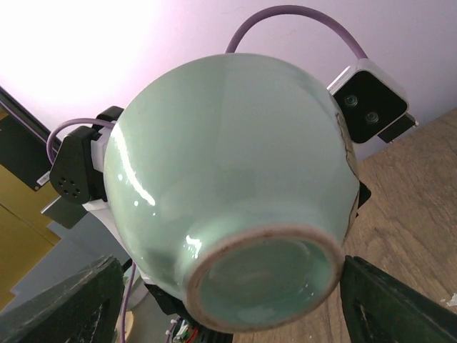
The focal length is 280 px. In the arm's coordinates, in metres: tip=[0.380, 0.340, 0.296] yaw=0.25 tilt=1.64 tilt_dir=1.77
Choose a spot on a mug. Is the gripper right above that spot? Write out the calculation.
Mug: at (232, 180)
Spot straight below the gripper: (240, 281)
Gap right in the image ≈ 0.022 m, after correcting for the viewing angle (in raw pixels, the point is left of the landing spot)
Gap up in the image ≈ 0.000 m
Image right, in the arm's axes = (cos(yaw), sin(yaw)) = (cos(0.25), sin(0.25)) = (0.969, 0.247)
Image up, in the arm's axes = (-sin(yaw), cos(yaw)) = (-0.247, 0.969)
Move = gap right × image right + gap up × image up = 0.022 × (0.969, 0.247) + 0.000 × (-0.247, 0.969) = (0.021, 0.005) m
Goal = tip + move = (0.380, 0.340) + (0.021, 0.005) = (0.401, 0.345) m
Distance to move = √(0.021² + 0.005²) = 0.022 m
Lined up (within 0.02 m)? 0.022 ≥ 0.02, so no
